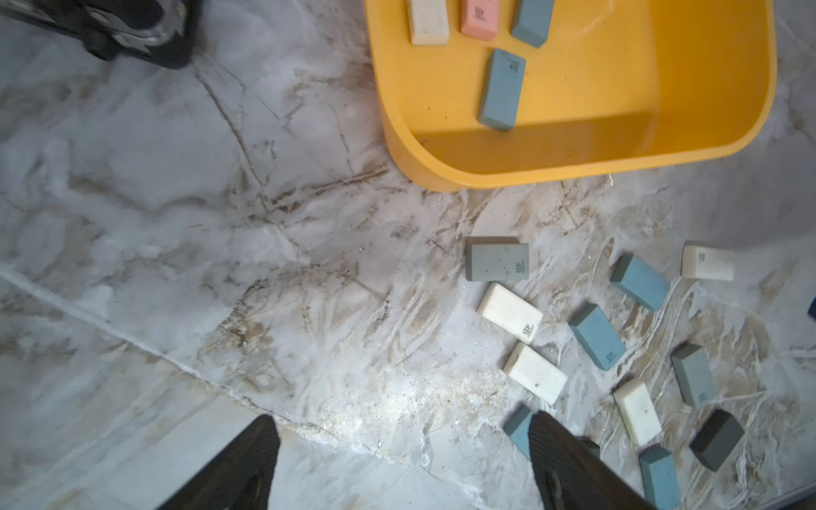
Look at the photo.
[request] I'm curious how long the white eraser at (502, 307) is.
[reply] About 1.8 inches.
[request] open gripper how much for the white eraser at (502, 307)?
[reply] Around 0.9 inches across.
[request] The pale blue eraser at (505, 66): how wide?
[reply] I'd put it at 1.0 inches.
